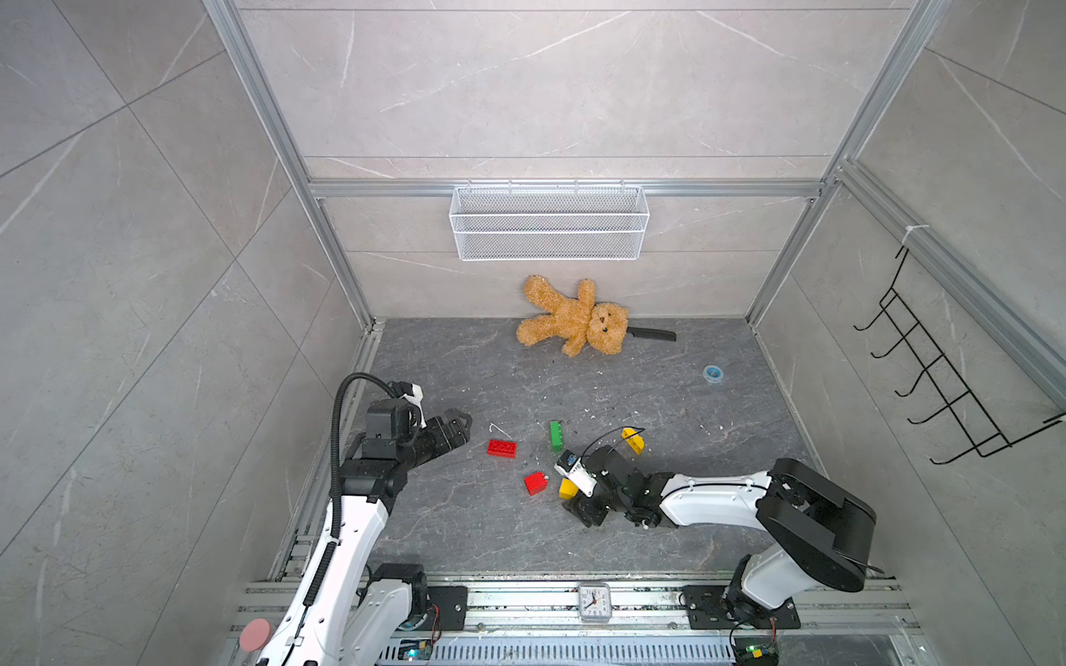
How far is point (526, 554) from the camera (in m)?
0.818
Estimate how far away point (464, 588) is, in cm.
78.1
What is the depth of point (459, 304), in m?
1.242
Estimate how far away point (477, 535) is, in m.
0.839
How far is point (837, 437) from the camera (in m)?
0.939
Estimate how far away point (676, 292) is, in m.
1.202
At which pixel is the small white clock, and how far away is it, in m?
(595, 600), 0.747 m
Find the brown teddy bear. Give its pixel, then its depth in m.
(580, 321), 1.134 m
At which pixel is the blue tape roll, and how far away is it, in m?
(713, 374), 1.103 m
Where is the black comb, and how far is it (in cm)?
(655, 334), 119.6 cm
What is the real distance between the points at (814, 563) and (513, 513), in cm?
56.4
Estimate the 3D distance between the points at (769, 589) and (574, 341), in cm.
70.9
